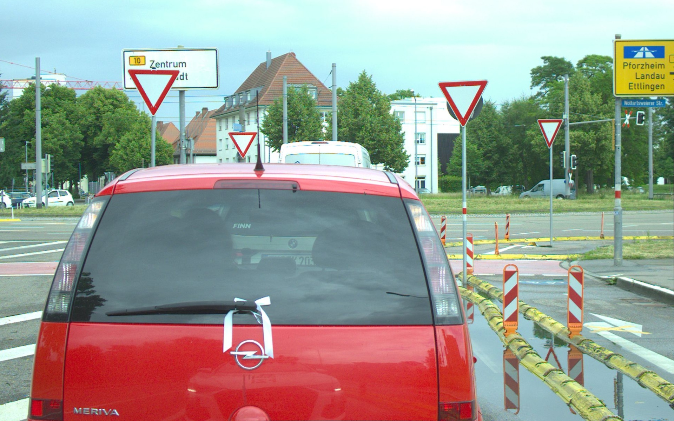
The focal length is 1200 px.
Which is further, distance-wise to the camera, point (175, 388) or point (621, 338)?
point (621, 338)

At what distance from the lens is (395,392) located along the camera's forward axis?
155 inches

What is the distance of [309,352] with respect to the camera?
390cm

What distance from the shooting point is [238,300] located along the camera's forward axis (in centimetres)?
401

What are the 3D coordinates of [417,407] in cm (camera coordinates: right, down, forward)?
(27, 66, 395)

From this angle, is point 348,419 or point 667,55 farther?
point 667,55

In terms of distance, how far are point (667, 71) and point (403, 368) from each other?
67.1 feet

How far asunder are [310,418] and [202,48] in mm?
19934

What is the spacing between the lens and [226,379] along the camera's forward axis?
3.91m

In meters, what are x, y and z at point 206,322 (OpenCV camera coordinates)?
(-0.41, 0.37, 3.88)

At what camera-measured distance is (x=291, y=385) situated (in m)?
3.89

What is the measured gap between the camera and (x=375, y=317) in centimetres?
399

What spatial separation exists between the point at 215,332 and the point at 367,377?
1.69ft

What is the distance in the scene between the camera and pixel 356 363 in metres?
3.95

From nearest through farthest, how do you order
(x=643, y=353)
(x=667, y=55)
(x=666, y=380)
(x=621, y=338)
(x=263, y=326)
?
(x=263, y=326), (x=666, y=380), (x=643, y=353), (x=621, y=338), (x=667, y=55)

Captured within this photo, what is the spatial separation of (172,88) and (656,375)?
1124cm

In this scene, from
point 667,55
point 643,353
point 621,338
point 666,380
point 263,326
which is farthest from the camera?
point 667,55

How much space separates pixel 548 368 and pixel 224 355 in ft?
21.4

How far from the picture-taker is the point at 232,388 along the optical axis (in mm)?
3889

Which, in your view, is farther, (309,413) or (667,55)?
(667,55)

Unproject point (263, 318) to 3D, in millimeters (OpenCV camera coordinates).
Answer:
(-233, 364, 3940)

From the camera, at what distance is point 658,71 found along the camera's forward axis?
23.2 m

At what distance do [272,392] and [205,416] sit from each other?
0.23 meters
